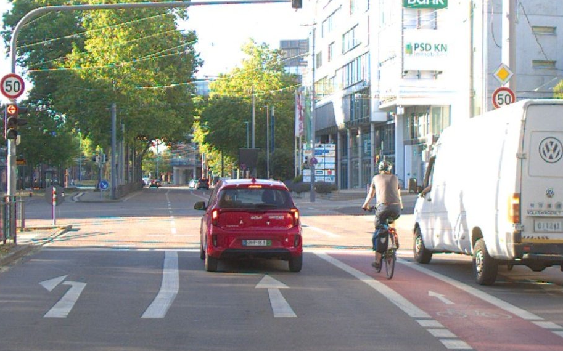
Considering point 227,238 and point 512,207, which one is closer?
point 512,207

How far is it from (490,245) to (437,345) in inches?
221

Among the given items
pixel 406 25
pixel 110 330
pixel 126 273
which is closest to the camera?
pixel 110 330

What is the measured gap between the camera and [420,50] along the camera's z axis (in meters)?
77.8

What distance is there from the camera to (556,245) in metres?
13.7

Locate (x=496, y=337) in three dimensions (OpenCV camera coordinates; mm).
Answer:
(2116, 1524, 9747)

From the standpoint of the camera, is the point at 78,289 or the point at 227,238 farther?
the point at 227,238

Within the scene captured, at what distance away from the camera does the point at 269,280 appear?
1508 cm

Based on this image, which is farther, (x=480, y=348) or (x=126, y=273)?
(x=126, y=273)

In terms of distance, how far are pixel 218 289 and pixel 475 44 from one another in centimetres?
6489

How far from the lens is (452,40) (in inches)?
3096

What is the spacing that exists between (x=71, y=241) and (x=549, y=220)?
13365 mm

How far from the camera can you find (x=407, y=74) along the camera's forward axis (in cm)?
7811

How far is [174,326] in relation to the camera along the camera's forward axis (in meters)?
10.3

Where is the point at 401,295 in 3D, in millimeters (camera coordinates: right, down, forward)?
(1611, 1540, 13305)

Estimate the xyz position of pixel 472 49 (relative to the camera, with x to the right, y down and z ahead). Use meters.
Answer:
(14.51, -9.15, 75.69)

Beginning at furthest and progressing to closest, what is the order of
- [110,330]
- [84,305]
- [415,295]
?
[415,295], [84,305], [110,330]

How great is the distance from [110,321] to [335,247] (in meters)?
12.4

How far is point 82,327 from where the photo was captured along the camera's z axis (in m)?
10.2

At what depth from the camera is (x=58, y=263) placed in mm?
17711

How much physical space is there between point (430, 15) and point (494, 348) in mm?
71282

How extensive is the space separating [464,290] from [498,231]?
972mm

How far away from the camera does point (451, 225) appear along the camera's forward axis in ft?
55.3
